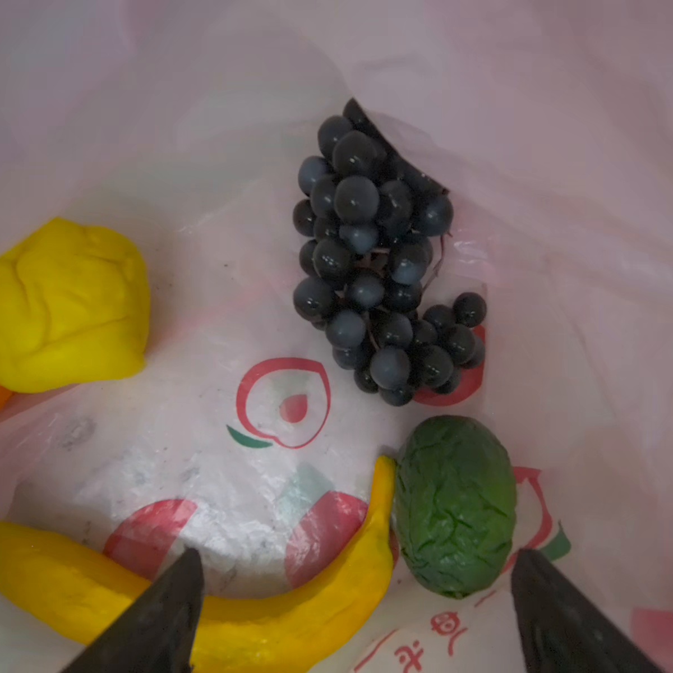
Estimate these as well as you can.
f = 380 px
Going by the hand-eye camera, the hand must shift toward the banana down.
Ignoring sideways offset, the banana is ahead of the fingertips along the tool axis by 4.5 centimetres.
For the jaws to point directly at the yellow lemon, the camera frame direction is up.
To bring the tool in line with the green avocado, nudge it right.
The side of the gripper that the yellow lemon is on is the left.
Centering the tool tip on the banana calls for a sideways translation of 5.7 centimetres left.
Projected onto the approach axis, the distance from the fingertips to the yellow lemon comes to 7.3 centimetres.
